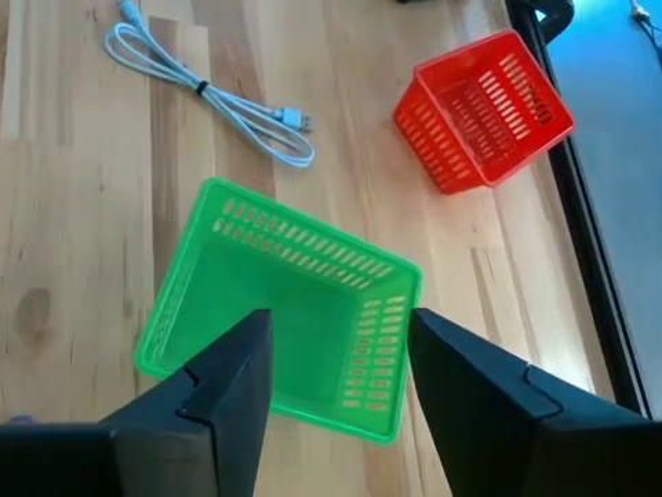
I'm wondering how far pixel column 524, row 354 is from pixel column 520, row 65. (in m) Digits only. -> 0.270
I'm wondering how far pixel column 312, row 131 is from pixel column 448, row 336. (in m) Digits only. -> 0.299
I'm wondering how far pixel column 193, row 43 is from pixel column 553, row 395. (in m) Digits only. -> 0.350
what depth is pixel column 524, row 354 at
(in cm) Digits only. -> 40.1
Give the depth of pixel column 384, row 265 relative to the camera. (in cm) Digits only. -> 29.8
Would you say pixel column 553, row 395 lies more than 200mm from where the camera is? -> No.
